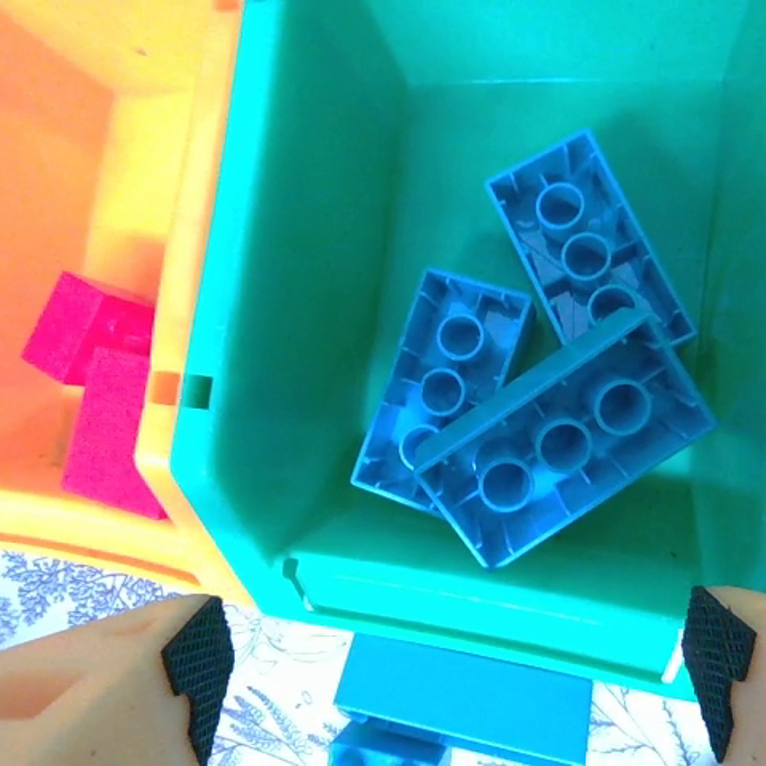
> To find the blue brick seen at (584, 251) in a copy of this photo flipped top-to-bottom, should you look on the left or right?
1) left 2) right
2
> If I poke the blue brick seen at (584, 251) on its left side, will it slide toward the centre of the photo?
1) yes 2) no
2
